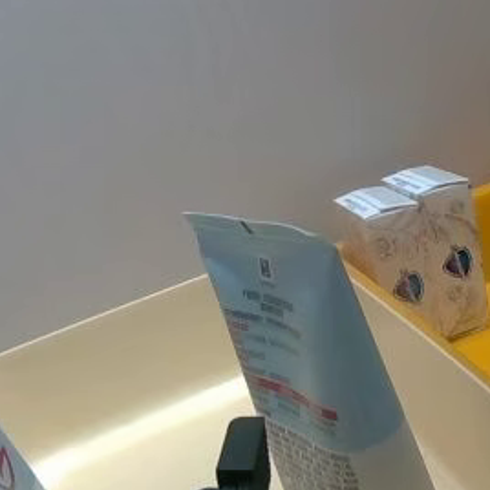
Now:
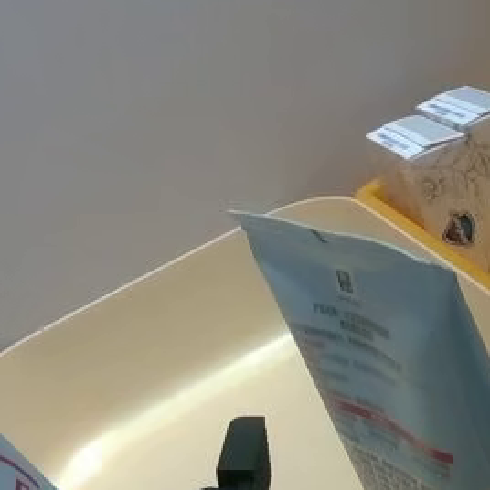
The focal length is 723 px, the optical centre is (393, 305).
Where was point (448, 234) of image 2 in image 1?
[398, 291]
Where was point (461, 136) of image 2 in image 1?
[415, 203]
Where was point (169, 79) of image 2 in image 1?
[162, 134]
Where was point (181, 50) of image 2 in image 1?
[177, 110]
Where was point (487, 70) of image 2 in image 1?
[449, 155]
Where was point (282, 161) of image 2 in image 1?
[257, 217]
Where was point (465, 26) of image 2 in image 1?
[431, 115]
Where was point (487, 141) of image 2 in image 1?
[438, 211]
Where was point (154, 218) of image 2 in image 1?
[134, 255]
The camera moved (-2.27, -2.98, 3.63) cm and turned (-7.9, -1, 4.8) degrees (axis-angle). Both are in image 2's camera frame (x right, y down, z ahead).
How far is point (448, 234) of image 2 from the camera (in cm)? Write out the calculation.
Match in image 1: (398, 291)
Lens distortion: small
Corrected for the turn = (398, 291) rotated by (7.9, 1, -4.8) degrees = (405, 190)
Disparity in y = 190 − 234 = -44 px
Pixels from centre = 190 − 305 = -115 px
Depth = (focal length × move down − pixels from centre × move ahead) / disparity = (723 × (-2.98) − (-115) × 3.63) / (-44) = (-2154.54 − (-417.45)) / (-44) = -1737.09 / (-44) = 39.5 cm
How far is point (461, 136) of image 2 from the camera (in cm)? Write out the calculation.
Match in image 1: (415, 203)
Lens distortion: small
Corrected for the turn = (415, 203) rotated by (7.9, 1, -4.8) degrees = (415, 97)
Disparity in x = 415 − 461 = -46 px
Pixels from centre = 415 − 393 = 22 px
Depth = (focal length × move right − pixels from centre × move ahead) / disparity = (723 × (-2.27) − 22 × 3.63) / (-46) = (-1641.21 − 79.86) / (-46) = -1721.07 / (-46) = 37.4 cm
